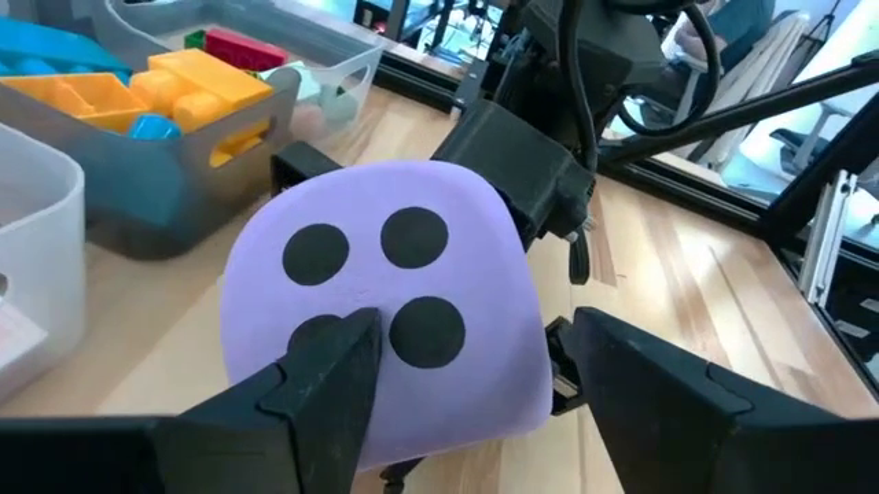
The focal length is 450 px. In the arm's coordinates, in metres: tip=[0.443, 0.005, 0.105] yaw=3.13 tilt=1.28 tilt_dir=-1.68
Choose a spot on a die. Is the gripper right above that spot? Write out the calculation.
Die: pixel (398, 302)
Going straight down, the gripper lands at: (483, 328)
Gap right in the picture: about -0.022 m
Gap up in the picture: about 0.005 m
Picture right, in the arm's axes = (cos(yaw), sin(yaw)) = (cos(3.13), sin(3.13)) = (-1.000, 0.012)
Picture up, in the arm's axes = (-sin(yaw), cos(yaw)) = (-0.012, -1.000)
Move = gap right * picture right + gap up * picture up = -0.022 * (-1.000, 0.012) + 0.005 * (-0.012, -1.000) = (0.022, -0.005) m
Target = tip + move = (0.443, 0.005) + (0.022, -0.005) = (0.465, 0.000) m
Length of the move = sqrt(0.022^2 + (-0.005)^2) = 0.023 m
Lined up (within 0.02 m)? 0.023 >= 0.02, so no
